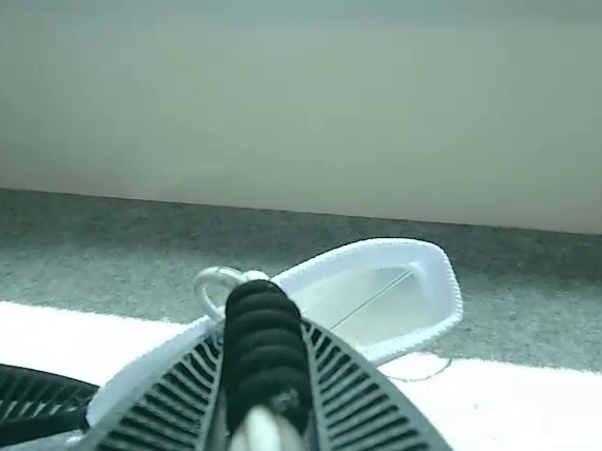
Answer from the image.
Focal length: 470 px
Tell me how far it is between the wall near (270, 85) and point (379, 82).
Answer: 105 millimeters.
For point (141, 389) and point (587, 43), whose distance to the camera is larger?
Answer: Point (587, 43).
How far back from the lens is the wall near (270, 85)?
Answer: 469 millimeters.
